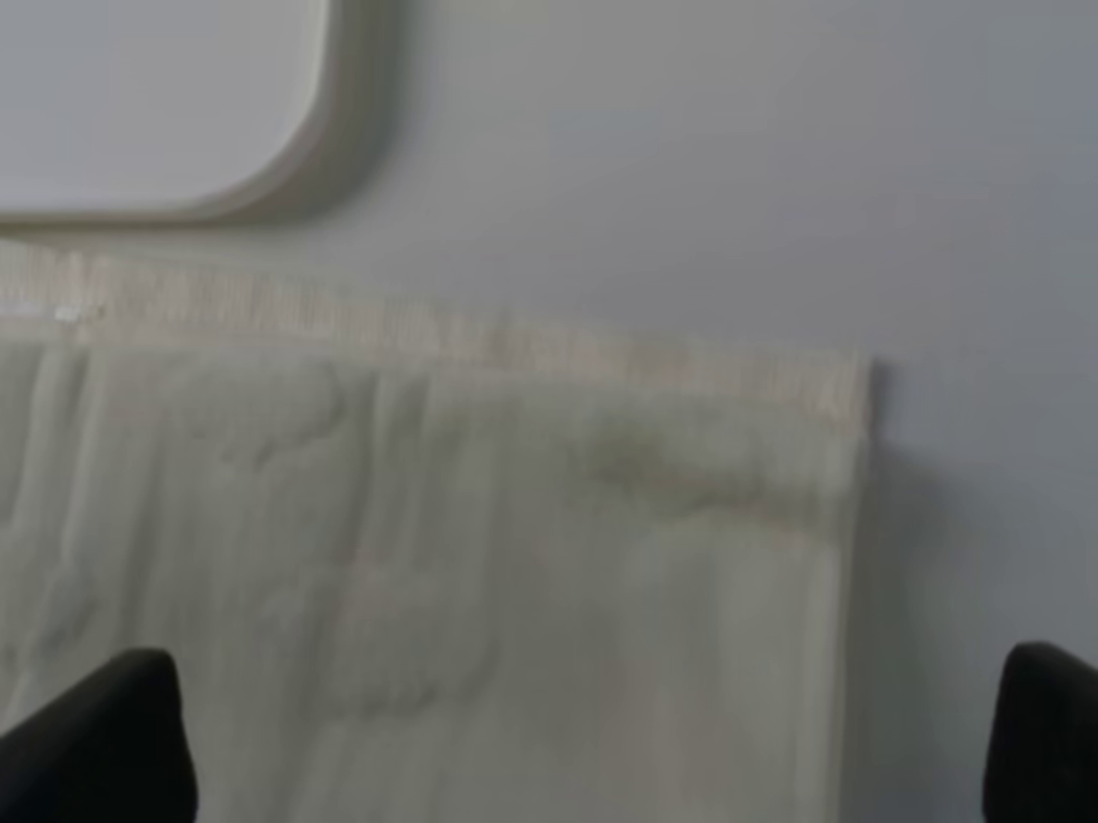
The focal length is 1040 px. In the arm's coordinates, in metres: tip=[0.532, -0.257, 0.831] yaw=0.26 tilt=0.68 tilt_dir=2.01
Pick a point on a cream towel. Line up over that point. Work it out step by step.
Cream towel: at (467, 570)
Where the gripper would land: (616, 689)
Error right in the picture: about -0.031 m
Error up in the picture: about 0.025 m
Picture right, in the arm's axes = (cos(yaw), sin(yaw)) = (cos(0.26), sin(0.26)) = (0.966, 0.257)
Picture up, in the arm's axes = (-sin(yaw), cos(yaw)) = (-0.257, 0.966)
Move = error right * picture right + error up * picture up = -0.031 * (0.966, 0.257) + 0.025 * (-0.257, 0.966) = (-0.036, 0.016) m
Goal = tip + move = (0.532, -0.257) + (-0.036, 0.016) = (0.496, -0.241) m
Length of the move = sqrt((-0.036)^2 + 0.016^2) = 0.039 m
Lined up before the move (within 0.02 m)? 0.039 >= 0.02, so no
